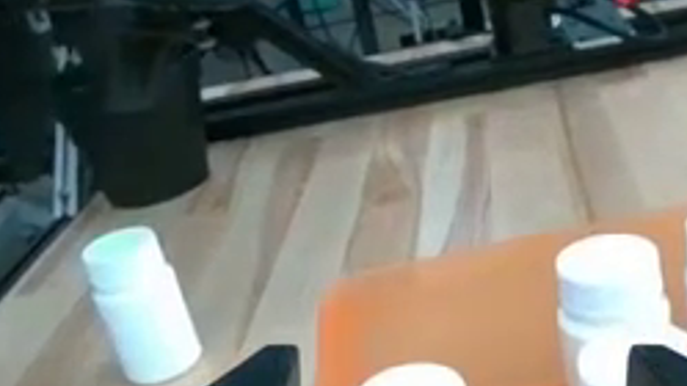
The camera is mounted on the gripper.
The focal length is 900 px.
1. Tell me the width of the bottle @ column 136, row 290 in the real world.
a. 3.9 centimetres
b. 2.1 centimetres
a. 3.9 centimetres
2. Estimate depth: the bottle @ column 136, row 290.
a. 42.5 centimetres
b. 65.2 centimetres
a. 42.5 centimetres
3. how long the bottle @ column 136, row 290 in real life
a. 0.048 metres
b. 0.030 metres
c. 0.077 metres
c. 0.077 metres
